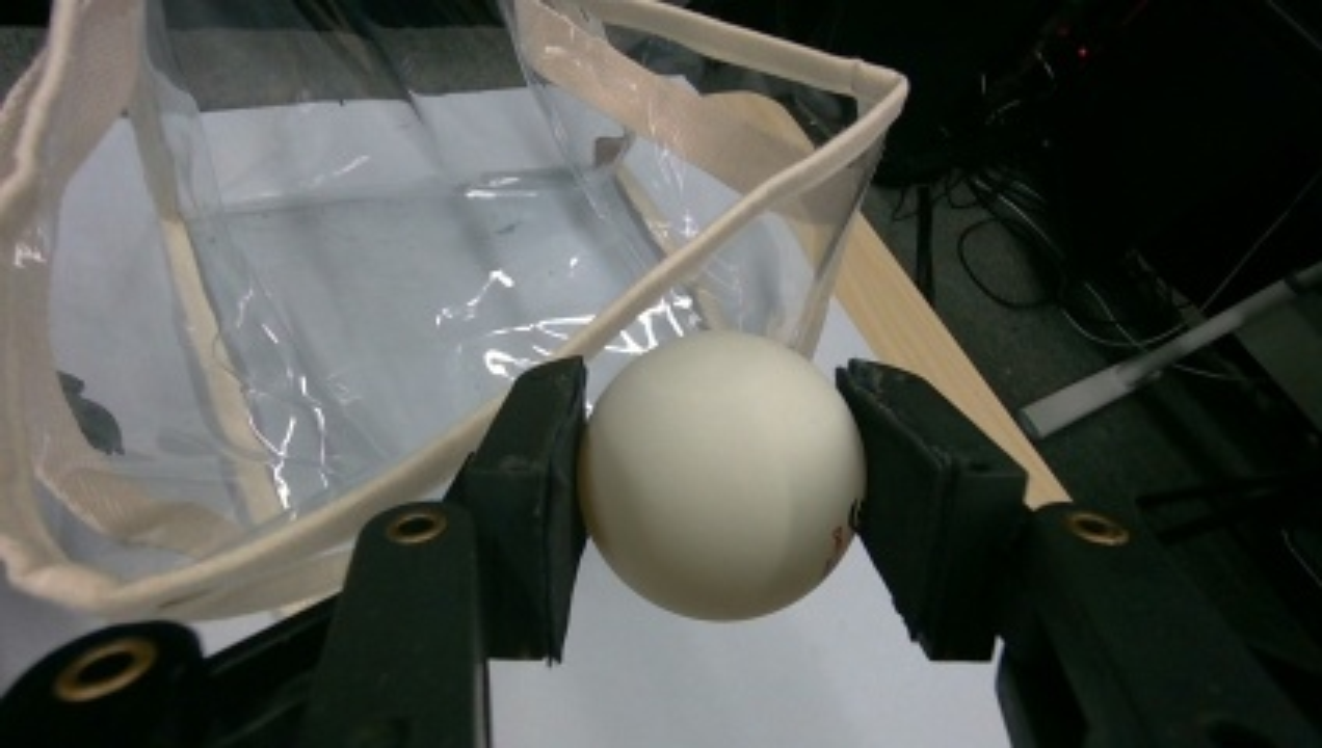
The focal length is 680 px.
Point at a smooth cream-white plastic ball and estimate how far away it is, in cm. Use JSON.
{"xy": [721, 447], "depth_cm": 8.3}
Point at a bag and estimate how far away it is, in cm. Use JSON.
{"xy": [357, 207], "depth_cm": 35.6}
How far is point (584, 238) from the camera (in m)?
0.396
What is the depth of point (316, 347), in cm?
31.2
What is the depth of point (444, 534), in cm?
6.8
